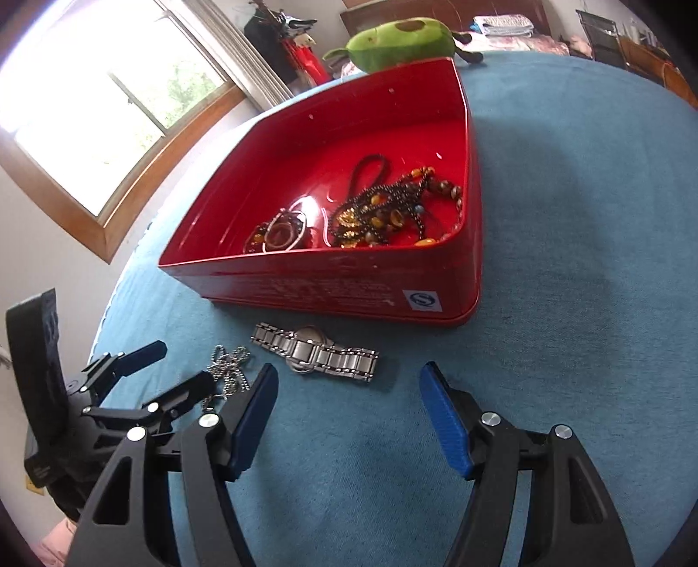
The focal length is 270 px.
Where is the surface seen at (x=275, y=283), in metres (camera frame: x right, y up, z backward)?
(-0.040, 0.008, -0.142)

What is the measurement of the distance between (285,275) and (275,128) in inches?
10.40

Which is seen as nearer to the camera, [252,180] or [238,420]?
[238,420]

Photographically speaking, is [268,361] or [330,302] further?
[268,361]

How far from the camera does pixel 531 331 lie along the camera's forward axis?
0.111 meters

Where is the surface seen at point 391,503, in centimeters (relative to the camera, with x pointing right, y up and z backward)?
(2.1, -10.1, -10.2)

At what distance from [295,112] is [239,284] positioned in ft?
0.761

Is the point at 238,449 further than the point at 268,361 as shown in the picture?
No

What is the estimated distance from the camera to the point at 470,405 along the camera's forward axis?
0.260 feet

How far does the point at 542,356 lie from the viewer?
10.3 cm

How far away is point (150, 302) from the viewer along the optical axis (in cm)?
33.2

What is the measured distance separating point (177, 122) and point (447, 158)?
71.28 inches

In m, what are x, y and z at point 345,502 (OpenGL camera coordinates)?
(-0.002, -0.107, -0.111)

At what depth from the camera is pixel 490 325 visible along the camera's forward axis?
0.123m

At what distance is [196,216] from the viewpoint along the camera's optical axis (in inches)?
9.08

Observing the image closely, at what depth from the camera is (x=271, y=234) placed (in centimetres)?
22.0

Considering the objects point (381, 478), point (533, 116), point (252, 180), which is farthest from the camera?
point (252, 180)

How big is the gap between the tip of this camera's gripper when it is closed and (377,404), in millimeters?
23

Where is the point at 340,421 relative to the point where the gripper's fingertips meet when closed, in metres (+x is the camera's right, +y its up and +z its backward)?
(-0.005, -0.031, -0.006)

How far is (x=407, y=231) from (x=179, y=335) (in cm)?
24.7

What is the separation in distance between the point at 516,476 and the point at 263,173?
0.359 metres

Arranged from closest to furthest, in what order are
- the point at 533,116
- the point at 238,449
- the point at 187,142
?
the point at 238,449, the point at 533,116, the point at 187,142

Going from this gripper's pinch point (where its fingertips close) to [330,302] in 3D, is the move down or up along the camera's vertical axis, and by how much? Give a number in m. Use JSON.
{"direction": "up", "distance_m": 0.034}

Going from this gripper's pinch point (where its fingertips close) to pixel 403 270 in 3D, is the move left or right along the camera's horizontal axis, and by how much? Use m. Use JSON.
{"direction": "right", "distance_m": 0.019}

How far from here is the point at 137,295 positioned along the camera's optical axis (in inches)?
15.15

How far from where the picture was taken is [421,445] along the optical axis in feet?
0.365

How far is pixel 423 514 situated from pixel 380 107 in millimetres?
334
